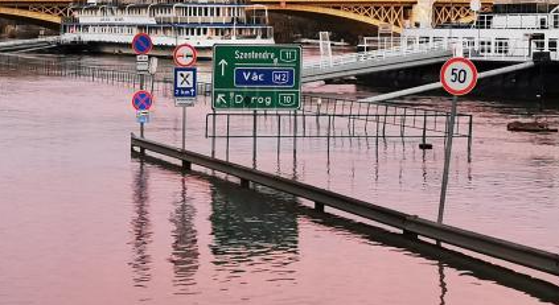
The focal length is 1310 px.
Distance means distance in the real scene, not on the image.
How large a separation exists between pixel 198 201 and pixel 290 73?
5610 mm

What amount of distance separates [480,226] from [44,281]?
1017 centimetres

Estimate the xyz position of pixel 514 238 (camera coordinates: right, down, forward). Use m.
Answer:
(4.39, 1.60, 24.64)

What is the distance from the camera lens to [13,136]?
45403 millimetres

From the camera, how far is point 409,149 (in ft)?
142

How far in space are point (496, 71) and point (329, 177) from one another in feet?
155

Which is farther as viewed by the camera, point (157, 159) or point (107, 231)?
point (157, 159)

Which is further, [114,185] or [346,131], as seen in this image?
[346,131]

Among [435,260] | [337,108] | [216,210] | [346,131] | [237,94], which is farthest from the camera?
[337,108]

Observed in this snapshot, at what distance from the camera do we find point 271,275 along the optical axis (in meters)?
20.2

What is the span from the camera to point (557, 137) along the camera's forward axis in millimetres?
52875

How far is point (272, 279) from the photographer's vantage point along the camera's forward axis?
1989cm

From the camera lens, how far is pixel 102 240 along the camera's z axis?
75.8ft

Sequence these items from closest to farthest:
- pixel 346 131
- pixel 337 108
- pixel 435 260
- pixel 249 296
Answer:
pixel 249 296, pixel 435 260, pixel 346 131, pixel 337 108

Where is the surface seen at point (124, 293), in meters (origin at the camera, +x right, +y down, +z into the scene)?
(-2.18, 1.99, 18.48)

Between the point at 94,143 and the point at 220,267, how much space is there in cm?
2323

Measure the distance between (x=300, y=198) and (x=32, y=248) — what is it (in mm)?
9027

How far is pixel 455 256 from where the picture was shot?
2237 centimetres

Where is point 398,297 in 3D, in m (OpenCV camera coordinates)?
(1.69, 2.07, 18.75)

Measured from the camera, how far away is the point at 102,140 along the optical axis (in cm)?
4447

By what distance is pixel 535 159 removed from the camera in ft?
140

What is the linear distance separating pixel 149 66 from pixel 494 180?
40.7 ft

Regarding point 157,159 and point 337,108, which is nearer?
point 157,159
